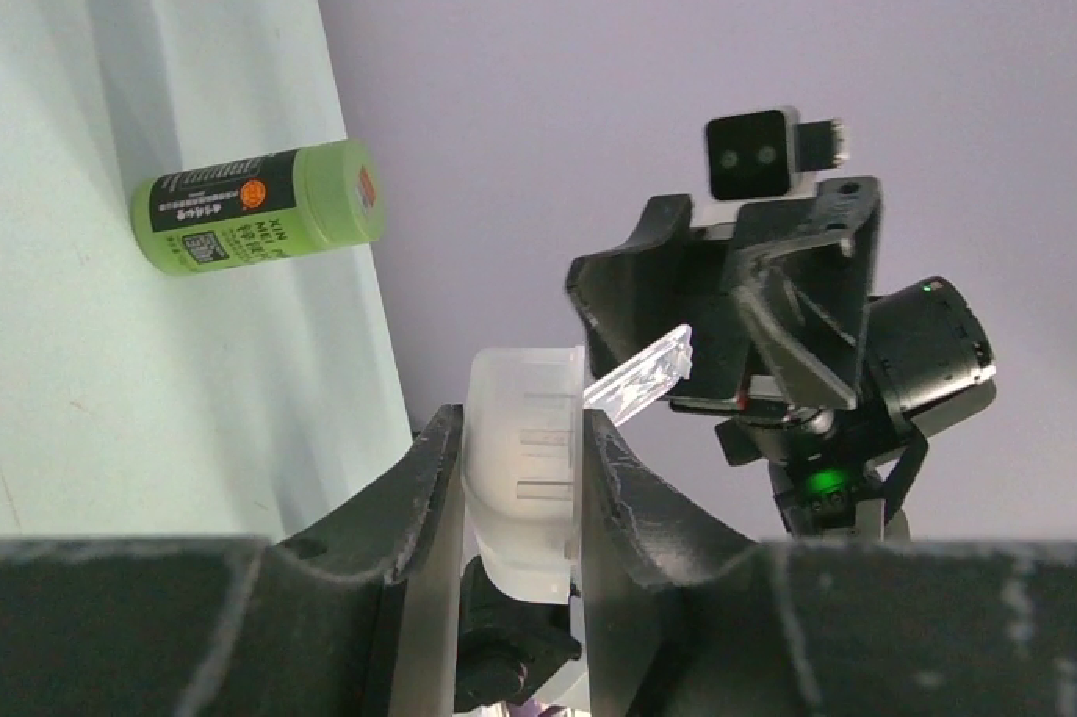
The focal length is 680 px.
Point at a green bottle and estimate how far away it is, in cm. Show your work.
Position in the image: (284, 204)
Endpoints: (247, 158), (267, 258)
Apparent span = √((267 - 247)² + (258 - 158)²) = 102 px
Actual span ≈ 4.6 cm
Depth = focal length · actual span / apparent span = 680 · 4.6 / 102 = 30.7 cm
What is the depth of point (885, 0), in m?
0.613
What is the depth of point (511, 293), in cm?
71.0
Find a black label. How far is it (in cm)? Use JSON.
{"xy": [241, 188], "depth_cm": 30.6}
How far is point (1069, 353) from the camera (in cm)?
66.6
